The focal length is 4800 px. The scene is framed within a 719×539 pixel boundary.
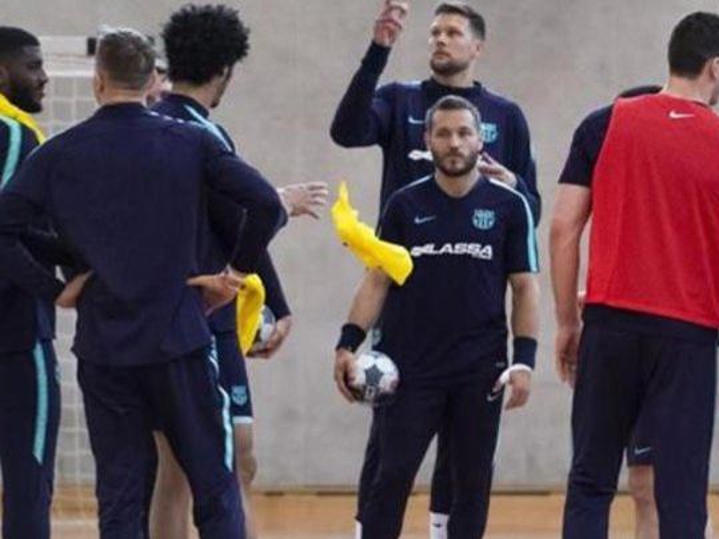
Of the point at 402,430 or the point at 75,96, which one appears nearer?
the point at 402,430

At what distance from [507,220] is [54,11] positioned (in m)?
11.5

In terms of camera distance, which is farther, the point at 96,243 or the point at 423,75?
the point at 423,75

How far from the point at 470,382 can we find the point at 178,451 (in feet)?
9.83

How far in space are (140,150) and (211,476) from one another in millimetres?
1020

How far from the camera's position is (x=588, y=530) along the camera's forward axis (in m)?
14.4

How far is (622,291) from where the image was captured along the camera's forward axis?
14.3m

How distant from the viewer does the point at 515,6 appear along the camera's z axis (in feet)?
93.3

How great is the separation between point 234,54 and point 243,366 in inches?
58.8

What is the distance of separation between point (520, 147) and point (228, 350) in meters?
2.56

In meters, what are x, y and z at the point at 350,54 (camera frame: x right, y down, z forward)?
(-0.06, -1.28, 28.63)

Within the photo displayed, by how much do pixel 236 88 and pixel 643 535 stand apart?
12.3 meters

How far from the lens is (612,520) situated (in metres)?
27.5

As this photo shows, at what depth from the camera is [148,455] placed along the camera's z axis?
15.1 metres

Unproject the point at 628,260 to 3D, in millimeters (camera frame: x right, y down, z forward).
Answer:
(804, -26, 14330)

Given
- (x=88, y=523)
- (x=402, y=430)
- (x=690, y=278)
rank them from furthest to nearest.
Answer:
(x=88, y=523)
(x=402, y=430)
(x=690, y=278)

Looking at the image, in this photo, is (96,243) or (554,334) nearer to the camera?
(96,243)

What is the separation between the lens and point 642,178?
47.2 ft

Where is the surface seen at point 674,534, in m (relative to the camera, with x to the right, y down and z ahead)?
(0.94, 0.79, 14.30)

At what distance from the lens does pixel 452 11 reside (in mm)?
18295

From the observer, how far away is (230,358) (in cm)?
1669

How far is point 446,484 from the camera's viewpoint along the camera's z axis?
1809 cm

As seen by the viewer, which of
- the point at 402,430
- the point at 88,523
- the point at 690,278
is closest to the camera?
the point at 690,278
